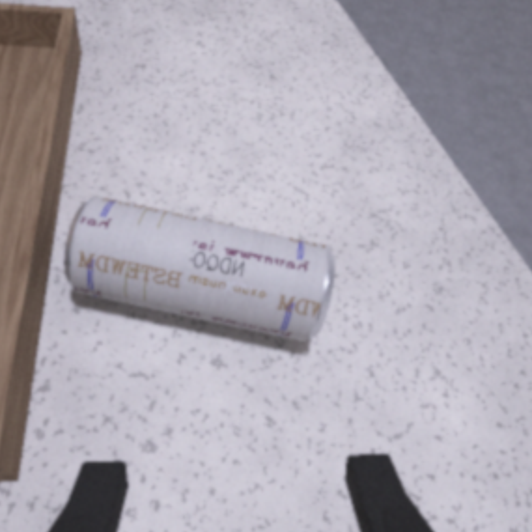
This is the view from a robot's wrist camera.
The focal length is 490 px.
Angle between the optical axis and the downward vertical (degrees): 35
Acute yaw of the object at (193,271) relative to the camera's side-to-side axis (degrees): 8
